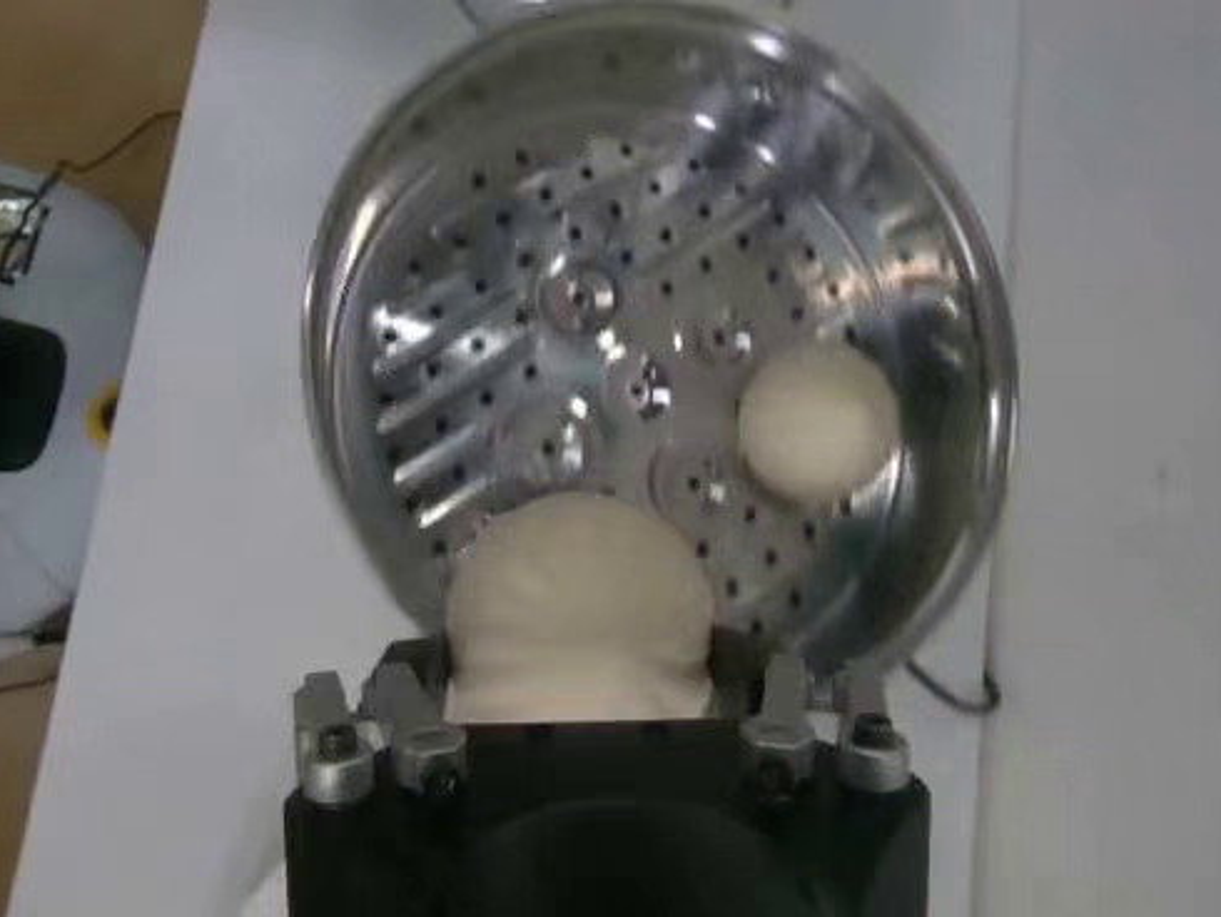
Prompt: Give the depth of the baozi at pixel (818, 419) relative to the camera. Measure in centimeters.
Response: 37.1 cm

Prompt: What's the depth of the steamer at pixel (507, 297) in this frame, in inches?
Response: 15.4 in

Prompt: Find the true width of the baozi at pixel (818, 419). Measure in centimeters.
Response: 7.3 cm

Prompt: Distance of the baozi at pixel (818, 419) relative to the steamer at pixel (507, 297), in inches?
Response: 6.1 in

